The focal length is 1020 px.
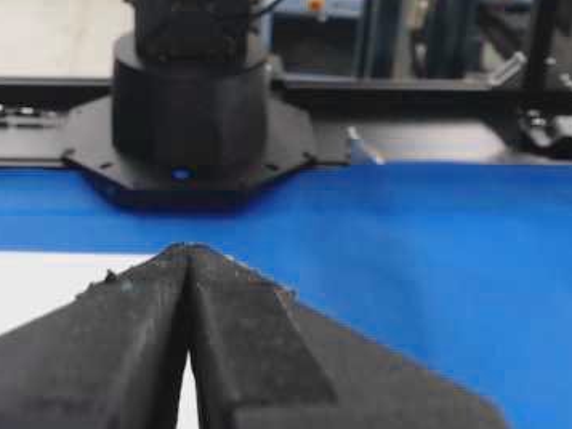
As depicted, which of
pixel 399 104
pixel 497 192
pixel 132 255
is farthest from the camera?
pixel 399 104

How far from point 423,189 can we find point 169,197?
0.196 m

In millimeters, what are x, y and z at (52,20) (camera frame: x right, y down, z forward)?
(-711, -595, 3069)

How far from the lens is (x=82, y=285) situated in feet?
2.122

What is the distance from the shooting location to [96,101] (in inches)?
34.25

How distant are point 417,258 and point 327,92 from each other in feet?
0.876

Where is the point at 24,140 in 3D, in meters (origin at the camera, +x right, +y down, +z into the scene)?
(-0.220, -0.063, 0.846)

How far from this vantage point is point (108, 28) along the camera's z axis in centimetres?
303.2

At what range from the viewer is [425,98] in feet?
3.080

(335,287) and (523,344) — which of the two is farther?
(335,287)

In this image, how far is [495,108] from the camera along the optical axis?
948 millimetres

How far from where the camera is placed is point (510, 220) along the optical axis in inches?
29.84

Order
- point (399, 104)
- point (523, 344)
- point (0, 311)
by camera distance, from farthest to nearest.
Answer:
point (399, 104), point (0, 311), point (523, 344)

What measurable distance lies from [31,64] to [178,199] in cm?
213.2

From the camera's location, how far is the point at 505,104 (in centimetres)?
95.1

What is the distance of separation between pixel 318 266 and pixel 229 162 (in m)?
0.130

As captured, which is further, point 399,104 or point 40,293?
point 399,104

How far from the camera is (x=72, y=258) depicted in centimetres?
67.4

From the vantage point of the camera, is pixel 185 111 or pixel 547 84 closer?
pixel 185 111

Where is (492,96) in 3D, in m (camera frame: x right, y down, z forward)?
(0.186, -0.106, 0.948)

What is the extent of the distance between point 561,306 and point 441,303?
1.767ft

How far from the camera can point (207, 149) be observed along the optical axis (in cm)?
75.9

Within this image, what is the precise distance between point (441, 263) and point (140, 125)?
242 mm
